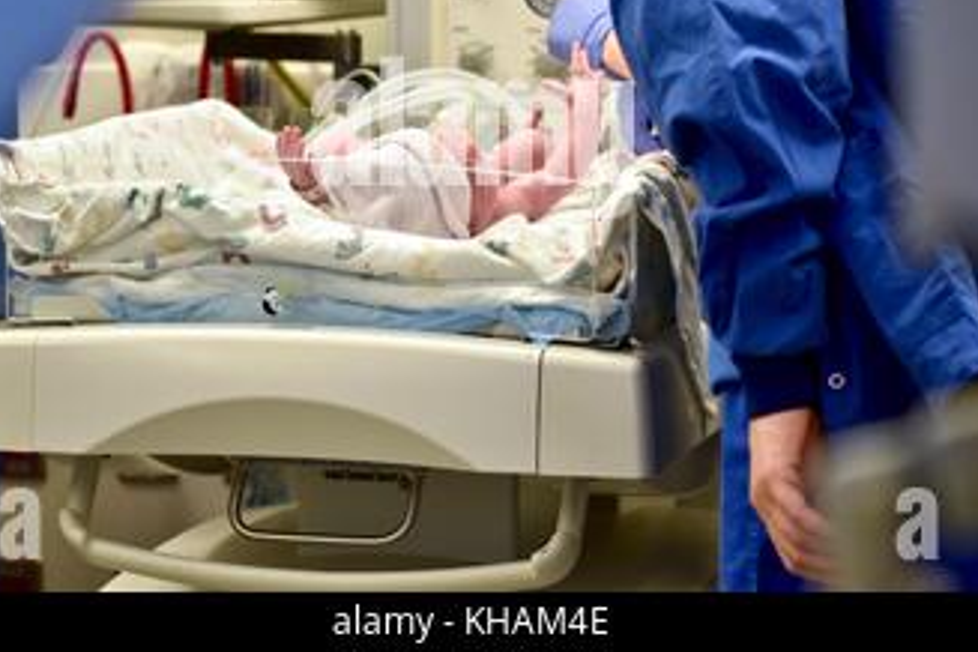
Find the real distance, not the image one, between the newborn baby seen at 450,168 and the white blanket seen at 261,216. [m] Number only. -> 0.19
Camera-to-newborn baby range, in m? Number only. -> 3.14
What distance is the white blanket from the camera at, in m? Number only. -> 3.11
